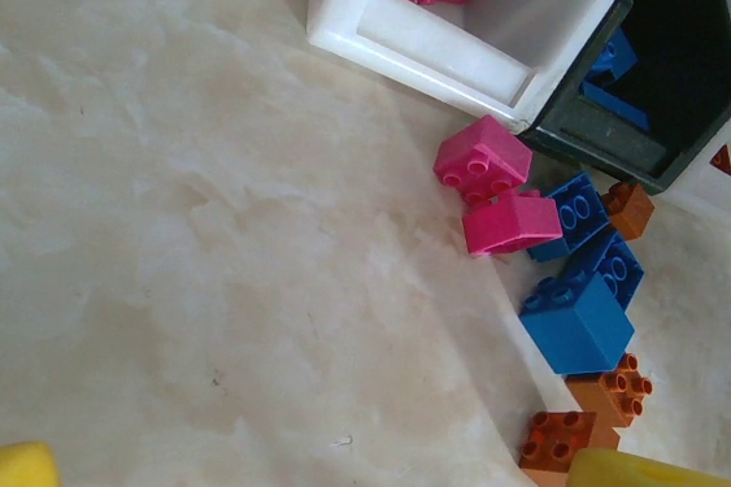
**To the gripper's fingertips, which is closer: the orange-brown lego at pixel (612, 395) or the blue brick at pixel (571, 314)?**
the blue brick

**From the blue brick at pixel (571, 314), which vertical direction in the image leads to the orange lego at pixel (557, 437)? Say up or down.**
down

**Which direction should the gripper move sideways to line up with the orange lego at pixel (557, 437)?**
right

